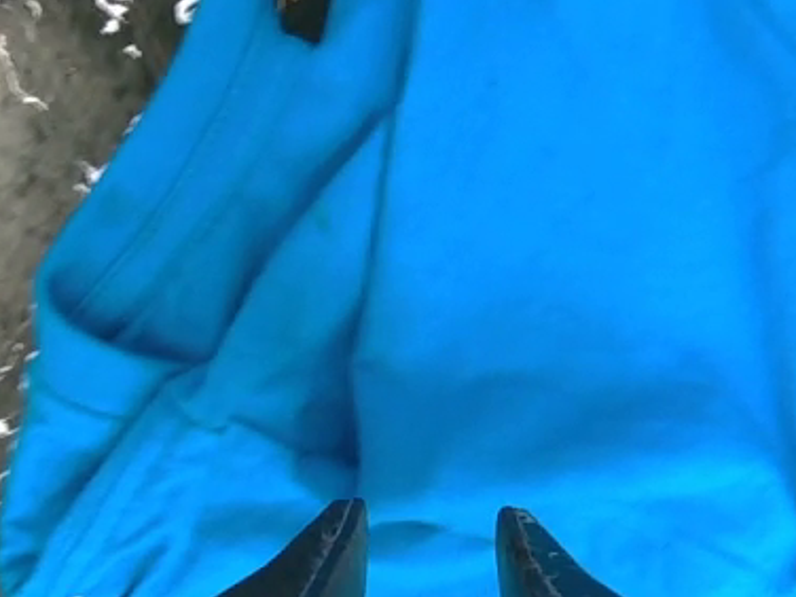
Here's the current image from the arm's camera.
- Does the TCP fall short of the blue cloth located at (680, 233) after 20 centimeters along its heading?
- No
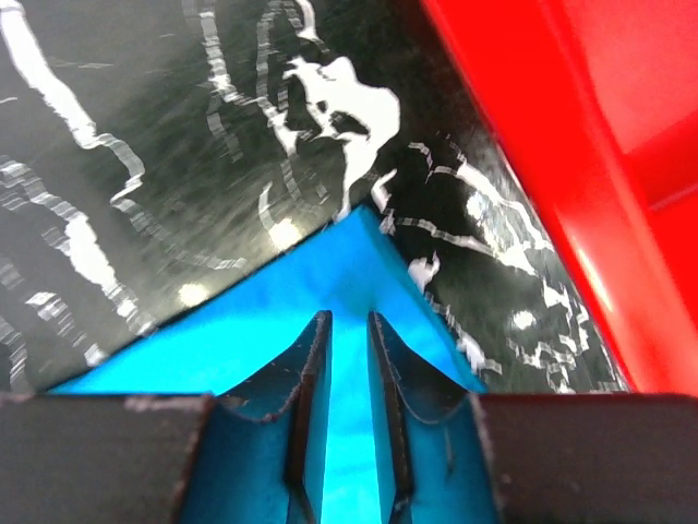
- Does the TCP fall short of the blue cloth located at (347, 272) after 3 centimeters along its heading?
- No
